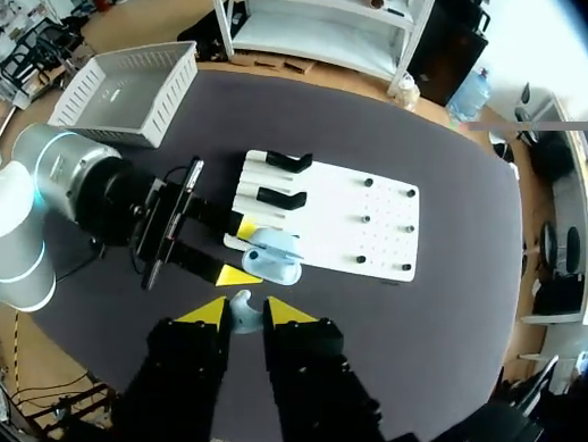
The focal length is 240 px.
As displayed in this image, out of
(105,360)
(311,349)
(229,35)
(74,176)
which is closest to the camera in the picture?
(311,349)

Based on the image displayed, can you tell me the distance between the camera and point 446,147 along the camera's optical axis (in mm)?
416

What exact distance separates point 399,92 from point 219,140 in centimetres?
143.2

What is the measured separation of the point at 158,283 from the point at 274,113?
351mm

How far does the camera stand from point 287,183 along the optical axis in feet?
1.183

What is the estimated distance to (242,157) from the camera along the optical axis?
14.82 inches

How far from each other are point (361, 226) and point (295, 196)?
111 mm

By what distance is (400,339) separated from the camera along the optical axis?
0.322 m

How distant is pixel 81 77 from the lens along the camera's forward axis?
342 millimetres

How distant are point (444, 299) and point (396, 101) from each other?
1.444 metres

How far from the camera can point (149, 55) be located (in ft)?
1.234

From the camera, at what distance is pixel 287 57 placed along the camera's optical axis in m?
1.358

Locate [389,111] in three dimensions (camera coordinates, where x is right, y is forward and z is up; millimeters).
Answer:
(202, 423, 214)

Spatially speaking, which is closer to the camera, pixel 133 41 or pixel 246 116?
pixel 246 116

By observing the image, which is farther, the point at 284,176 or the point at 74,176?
the point at 284,176

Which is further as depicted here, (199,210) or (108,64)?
(108,64)

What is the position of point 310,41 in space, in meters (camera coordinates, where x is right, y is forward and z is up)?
(0.163, 1.266, 1.176)

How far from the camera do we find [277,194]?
0.333 m

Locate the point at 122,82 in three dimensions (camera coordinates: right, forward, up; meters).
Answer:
(-0.418, 0.414, 0.356)

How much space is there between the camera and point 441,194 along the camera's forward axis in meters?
0.386

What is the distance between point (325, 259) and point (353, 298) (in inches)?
2.88

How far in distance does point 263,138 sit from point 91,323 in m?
0.456

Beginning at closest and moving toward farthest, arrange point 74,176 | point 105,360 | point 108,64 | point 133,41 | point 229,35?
point 74,176 < point 105,360 < point 108,64 < point 229,35 < point 133,41
